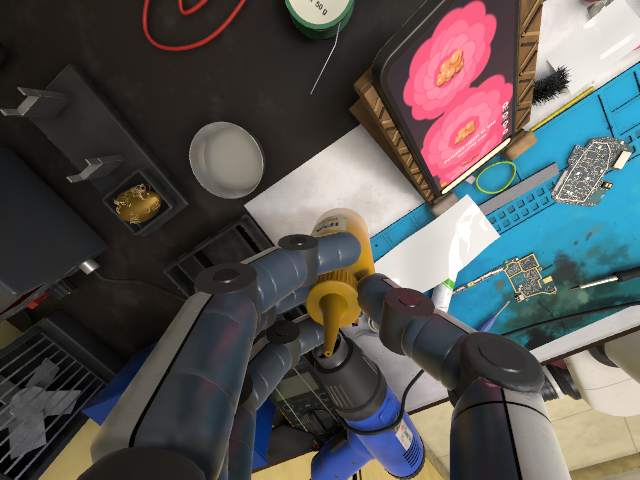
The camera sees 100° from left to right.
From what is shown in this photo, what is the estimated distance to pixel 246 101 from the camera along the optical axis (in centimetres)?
24.8

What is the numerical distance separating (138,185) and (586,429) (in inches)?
91.37

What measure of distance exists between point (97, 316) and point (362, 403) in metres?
0.351

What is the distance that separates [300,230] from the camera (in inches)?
11.58

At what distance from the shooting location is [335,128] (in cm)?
25.4

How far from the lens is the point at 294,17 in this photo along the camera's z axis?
20.0cm

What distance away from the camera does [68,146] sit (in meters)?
0.259

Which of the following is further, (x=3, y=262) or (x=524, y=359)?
(x=3, y=262)

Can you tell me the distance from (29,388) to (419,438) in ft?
1.492

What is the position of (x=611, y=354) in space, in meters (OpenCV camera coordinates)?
(0.588, 0.231, 0.543)

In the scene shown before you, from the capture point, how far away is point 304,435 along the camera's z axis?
370 mm

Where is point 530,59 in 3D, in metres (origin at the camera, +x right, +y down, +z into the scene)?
(0.134, -0.115, 0.172)

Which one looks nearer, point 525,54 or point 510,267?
point 525,54

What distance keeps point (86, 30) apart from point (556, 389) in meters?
1.107

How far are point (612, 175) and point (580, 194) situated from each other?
30 mm

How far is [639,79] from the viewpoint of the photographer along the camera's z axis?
226 mm

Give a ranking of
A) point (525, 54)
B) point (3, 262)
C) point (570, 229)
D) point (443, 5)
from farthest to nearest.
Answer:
point (570, 229) > point (3, 262) > point (525, 54) > point (443, 5)

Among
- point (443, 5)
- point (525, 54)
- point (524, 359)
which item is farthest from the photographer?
point (525, 54)

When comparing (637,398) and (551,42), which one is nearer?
(551,42)

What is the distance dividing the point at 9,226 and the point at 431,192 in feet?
1.226

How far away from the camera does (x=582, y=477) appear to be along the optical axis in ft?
5.178

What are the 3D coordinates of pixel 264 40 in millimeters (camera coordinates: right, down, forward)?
(-47, -170, 230)

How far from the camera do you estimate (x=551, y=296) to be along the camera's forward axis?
1.012 feet
